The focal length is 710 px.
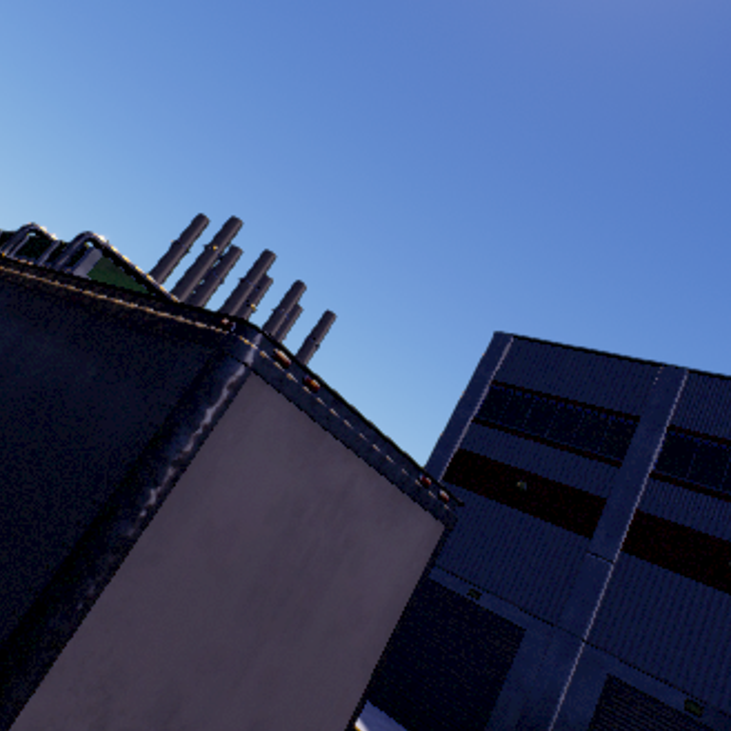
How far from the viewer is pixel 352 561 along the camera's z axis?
514 centimetres

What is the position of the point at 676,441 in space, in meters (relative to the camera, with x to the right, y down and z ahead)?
(11.09, 2.57, 24.75)

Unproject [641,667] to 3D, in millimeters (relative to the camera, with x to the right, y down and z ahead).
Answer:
(8232, 8708, 21669)

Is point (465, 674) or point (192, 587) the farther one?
point (465, 674)

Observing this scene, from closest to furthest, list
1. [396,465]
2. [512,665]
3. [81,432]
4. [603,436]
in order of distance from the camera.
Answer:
[81,432], [396,465], [512,665], [603,436]

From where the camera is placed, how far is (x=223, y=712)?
183 inches

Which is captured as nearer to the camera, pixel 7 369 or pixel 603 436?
pixel 7 369

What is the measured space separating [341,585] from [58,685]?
1.79 metres

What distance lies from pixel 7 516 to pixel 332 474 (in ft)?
6.17

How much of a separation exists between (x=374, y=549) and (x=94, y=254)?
2433 inches

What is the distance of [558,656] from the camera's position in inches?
918

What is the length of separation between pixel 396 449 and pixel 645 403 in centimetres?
2318

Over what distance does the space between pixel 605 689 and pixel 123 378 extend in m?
21.9

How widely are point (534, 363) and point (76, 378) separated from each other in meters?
26.6

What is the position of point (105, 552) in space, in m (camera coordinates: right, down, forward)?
(-1.28, 0.90, 3.94)

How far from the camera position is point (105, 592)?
397 cm

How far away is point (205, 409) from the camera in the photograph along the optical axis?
4.14 metres

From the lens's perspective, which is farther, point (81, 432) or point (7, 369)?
point (7, 369)

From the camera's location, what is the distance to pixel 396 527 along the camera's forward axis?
212 inches

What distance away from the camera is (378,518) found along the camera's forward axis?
206 inches

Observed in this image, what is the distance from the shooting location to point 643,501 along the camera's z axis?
24.3 metres

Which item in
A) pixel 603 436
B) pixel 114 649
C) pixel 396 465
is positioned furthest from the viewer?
pixel 603 436

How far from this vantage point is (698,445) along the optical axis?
24188 millimetres
